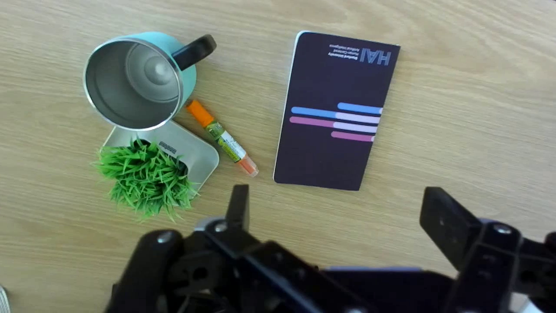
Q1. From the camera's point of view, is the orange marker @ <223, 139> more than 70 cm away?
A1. no

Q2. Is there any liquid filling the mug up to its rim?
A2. No, the mug looks empty.

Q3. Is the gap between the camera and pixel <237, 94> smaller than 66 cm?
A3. yes

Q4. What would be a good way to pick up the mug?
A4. Grip it by its black handle.

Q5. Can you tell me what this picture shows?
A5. A robot's black gripper reaches over a light wooden table that holds a mug, a small green plant, a marker-like stick and a dark notebook.

